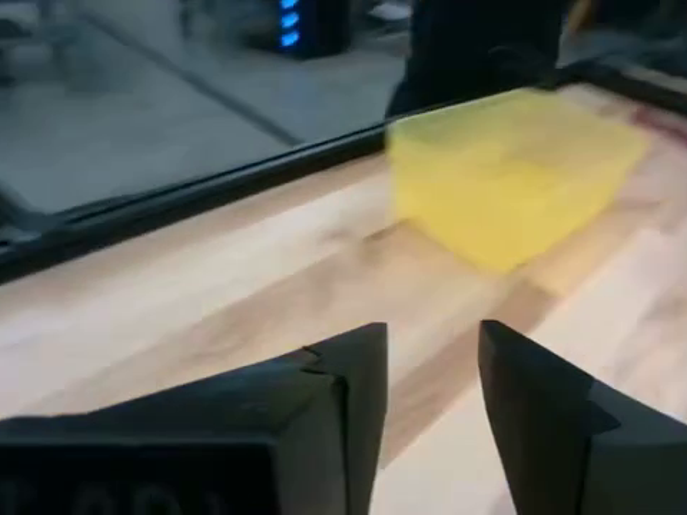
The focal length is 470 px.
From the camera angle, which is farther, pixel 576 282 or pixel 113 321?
pixel 576 282

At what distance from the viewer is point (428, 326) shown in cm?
27.8

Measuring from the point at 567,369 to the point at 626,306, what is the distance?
0.888ft

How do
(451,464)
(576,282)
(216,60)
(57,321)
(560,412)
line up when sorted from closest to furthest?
(560,412) < (451,464) < (57,321) < (576,282) < (216,60)

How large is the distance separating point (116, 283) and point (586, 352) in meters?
0.29

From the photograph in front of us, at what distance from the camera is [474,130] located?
1.319 ft

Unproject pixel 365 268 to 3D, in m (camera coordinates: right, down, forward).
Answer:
(0.016, 0.007, 0.318)

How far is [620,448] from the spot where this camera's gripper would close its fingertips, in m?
0.06

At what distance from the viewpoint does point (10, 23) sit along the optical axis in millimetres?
2284

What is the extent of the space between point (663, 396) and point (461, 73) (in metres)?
0.55

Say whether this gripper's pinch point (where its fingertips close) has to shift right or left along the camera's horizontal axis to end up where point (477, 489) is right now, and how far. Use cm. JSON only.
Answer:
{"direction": "right", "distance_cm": 3.9}

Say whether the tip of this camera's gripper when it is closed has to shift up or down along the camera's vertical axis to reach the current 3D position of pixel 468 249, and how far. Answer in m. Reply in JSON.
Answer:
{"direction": "up", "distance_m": 0.026}

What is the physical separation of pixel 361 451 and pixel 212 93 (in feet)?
9.39

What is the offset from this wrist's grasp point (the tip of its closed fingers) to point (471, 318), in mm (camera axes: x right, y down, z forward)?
(60, 18, 177)

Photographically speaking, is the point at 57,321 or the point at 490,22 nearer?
the point at 57,321

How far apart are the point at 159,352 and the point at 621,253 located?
1.088 ft

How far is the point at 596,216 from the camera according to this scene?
380mm

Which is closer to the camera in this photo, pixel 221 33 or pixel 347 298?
pixel 347 298

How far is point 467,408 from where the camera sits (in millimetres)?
234

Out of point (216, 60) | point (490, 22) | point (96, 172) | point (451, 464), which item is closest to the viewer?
point (451, 464)

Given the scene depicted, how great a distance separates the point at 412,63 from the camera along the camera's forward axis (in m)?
0.67

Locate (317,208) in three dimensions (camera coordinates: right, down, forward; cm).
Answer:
(-2.0, -3.9, 37.1)

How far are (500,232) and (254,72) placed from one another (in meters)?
3.09

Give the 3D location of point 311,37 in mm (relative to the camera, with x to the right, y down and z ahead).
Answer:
(-232, -1641, 3507)

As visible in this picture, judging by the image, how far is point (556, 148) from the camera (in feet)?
1.35

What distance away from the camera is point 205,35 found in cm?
355.9

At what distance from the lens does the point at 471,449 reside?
8.51 inches
